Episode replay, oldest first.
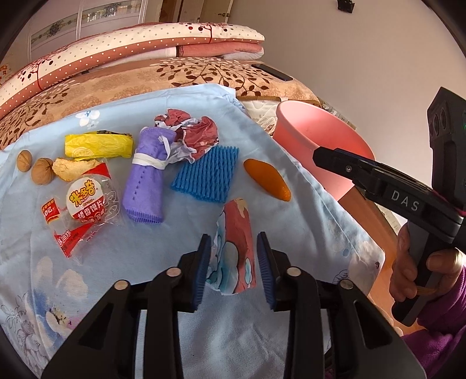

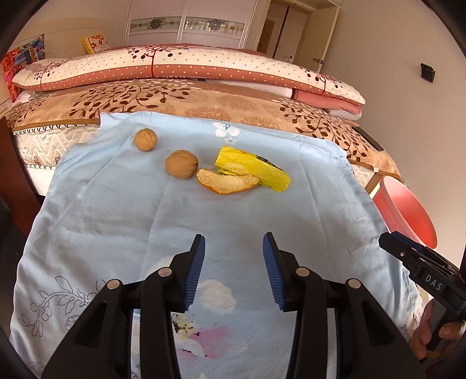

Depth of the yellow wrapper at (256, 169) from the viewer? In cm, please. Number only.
21.6
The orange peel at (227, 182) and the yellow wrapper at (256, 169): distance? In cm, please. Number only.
3.9
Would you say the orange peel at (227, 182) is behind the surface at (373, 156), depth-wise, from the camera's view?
no
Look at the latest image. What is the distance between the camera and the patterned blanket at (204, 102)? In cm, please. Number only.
39.4
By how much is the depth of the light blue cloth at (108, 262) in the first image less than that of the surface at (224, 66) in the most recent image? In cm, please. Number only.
35.8
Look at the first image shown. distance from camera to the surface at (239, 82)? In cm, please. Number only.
42.2
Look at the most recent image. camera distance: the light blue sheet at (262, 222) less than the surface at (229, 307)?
no
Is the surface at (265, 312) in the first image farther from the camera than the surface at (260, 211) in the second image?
no
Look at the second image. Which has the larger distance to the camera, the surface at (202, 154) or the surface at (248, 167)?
surface at (202, 154)
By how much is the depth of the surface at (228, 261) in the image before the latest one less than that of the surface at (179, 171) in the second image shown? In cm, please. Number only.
8.7
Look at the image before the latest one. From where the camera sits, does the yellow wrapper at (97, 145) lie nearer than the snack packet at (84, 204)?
no
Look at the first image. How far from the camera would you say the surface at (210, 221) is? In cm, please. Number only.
16.3
